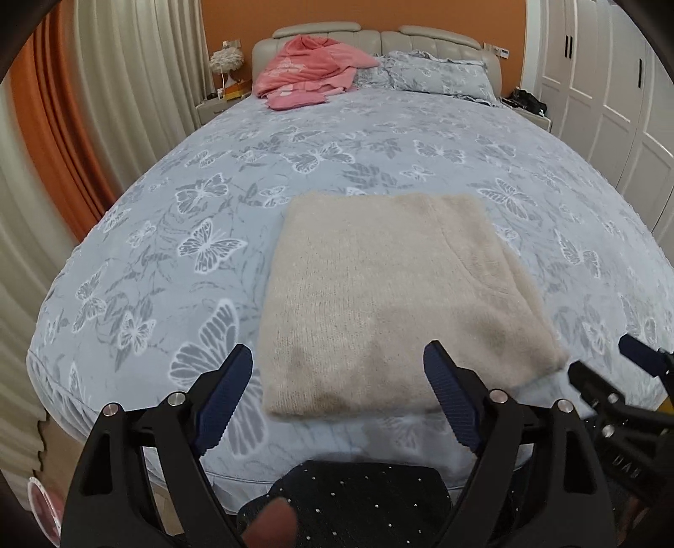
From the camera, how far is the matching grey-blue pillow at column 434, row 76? 106.6 cm
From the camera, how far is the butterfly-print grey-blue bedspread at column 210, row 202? 41.4 cm
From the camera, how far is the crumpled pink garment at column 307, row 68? 106.3 cm
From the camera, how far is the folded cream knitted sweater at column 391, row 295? 19.0 cm
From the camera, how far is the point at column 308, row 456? 17.0 cm
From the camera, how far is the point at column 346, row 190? 41.2 cm
